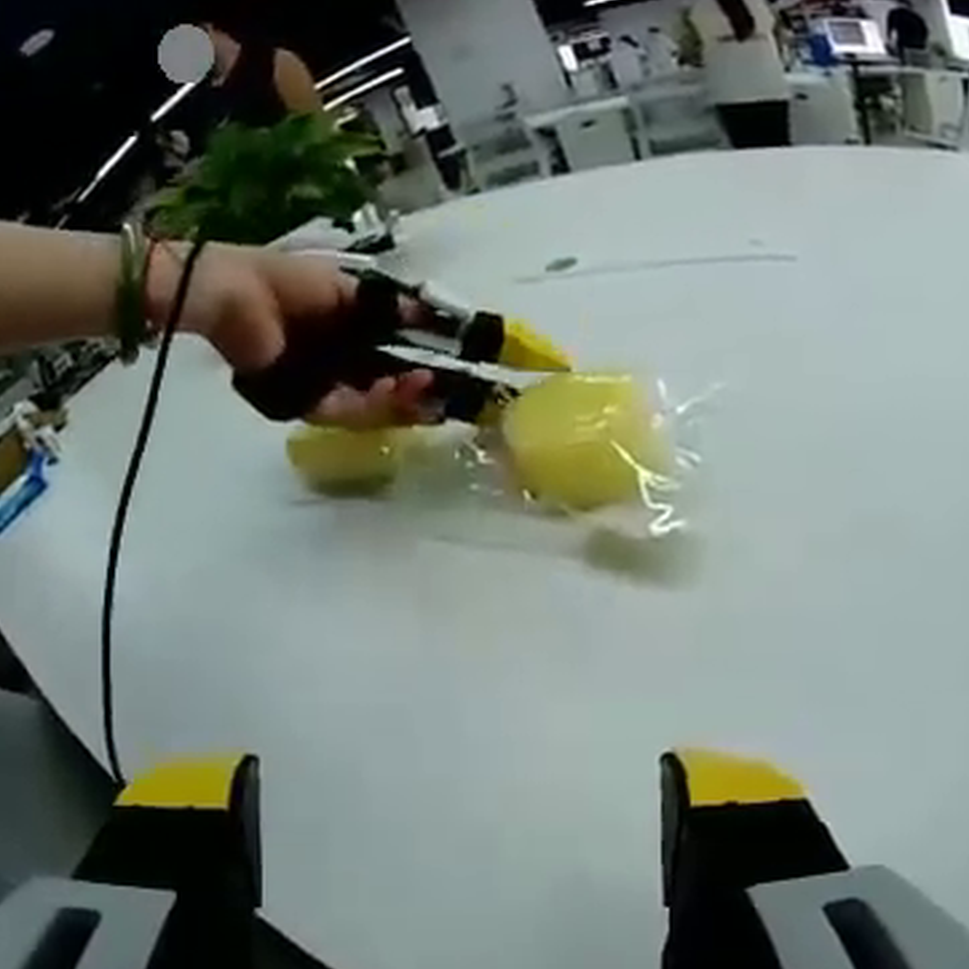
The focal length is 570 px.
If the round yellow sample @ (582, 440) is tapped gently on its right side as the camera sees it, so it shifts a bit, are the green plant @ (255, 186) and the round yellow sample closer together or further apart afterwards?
closer together
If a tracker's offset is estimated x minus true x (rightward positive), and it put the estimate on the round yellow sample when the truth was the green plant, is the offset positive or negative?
positive
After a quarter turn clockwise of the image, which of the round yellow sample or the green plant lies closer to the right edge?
the green plant
